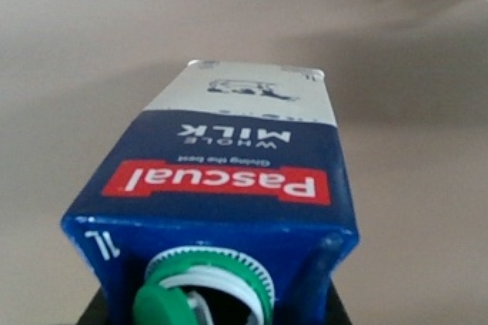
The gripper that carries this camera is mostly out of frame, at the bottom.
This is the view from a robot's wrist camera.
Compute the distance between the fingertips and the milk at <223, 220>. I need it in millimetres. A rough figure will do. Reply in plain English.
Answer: Approximately 58 millimetres.
